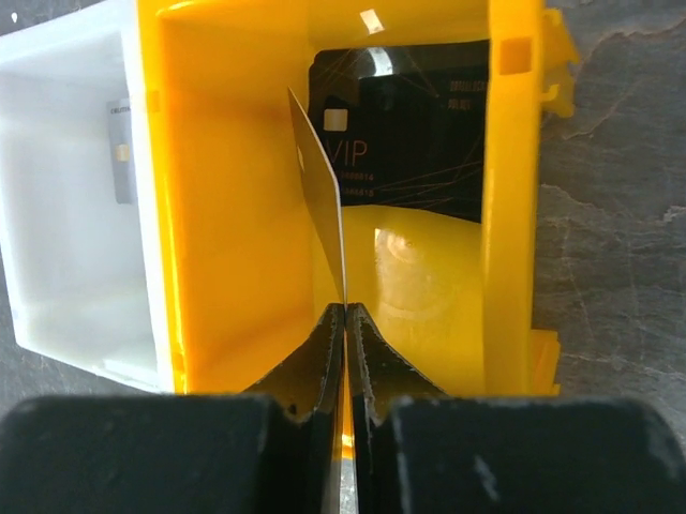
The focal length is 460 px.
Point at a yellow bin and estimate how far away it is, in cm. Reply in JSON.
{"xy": [438, 270], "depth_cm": 19.0}
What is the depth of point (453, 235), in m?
0.184
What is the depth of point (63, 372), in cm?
37.5
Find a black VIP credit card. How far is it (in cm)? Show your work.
Position in the image: (398, 95)
Edges: (395, 206), (399, 47)
Span in pixels = sqrt((399 - 395)^2 + (206 - 47)^2) = 159 px
Actual span: about 5.9 cm
Depth = focal length * actual span / span in pixels = 460 * 5.9 / 159 = 17.1 cm
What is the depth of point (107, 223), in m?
0.255
